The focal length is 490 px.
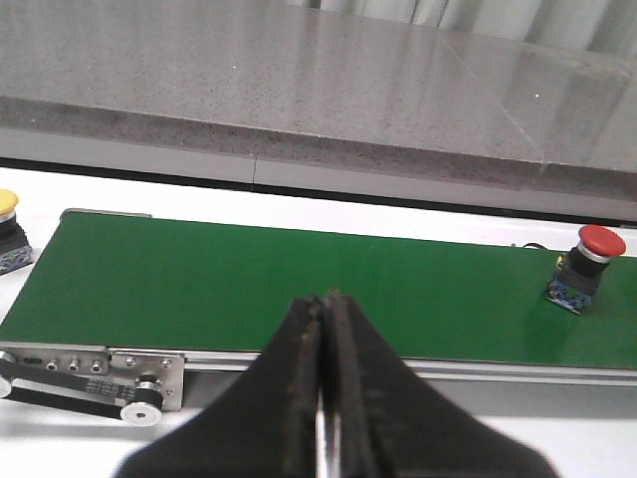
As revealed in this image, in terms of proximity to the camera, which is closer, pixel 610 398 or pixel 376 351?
pixel 376 351

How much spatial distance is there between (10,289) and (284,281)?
10.16 inches

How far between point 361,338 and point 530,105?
0.81m

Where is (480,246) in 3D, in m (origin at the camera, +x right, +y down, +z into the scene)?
(0.165, 0.030, 0.502)

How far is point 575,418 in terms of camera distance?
0.44m

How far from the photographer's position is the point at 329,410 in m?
0.10

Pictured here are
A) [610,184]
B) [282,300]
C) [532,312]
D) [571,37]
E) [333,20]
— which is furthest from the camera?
[571,37]

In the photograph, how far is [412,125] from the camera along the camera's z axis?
660 millimetres

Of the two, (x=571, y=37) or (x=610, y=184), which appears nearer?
(x=610, y=184)

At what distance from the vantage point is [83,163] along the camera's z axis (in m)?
0.61

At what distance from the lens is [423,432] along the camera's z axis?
64 millimetres

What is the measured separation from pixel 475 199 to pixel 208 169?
36.4 centimetres

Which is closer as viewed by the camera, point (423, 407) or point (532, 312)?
point (423, 407)

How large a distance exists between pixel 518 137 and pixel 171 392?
553 mm

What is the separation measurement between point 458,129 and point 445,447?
25.71 inches

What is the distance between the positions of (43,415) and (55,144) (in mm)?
345

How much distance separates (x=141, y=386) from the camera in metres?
0.35

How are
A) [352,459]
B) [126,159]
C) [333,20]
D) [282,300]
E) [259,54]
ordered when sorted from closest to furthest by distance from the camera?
[352,459]
[282,300]
[126,159]
[259,54]
[333,20]

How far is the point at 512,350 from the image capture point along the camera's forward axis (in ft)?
1.30

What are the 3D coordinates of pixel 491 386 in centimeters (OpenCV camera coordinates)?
(15.8, 15.6, 45.2)

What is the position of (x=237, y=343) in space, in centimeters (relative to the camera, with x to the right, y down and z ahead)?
(-6.1, 9.3, 36.1)

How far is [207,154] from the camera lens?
2.004ft

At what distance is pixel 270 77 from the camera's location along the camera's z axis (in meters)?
0.72
